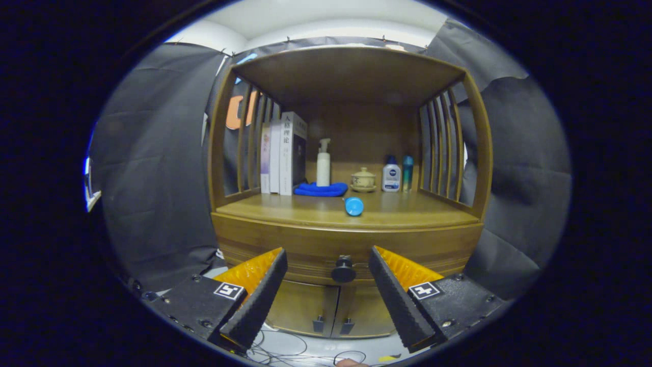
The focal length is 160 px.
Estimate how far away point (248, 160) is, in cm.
41.3
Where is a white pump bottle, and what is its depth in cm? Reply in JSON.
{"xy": [322, 156], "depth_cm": 53.5}
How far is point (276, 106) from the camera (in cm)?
49.6
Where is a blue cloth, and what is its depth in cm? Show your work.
Location: (311, 190)
Endpoints: (295, 189), (347, 189)
Span in pixels = 347 − 295 = 52 px
Actual span ≈ 15.1 cm
Depth = focal length × actual span / span in pixels = 160 × 15.1 / 52 = 46.5 cm
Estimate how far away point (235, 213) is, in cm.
26.8
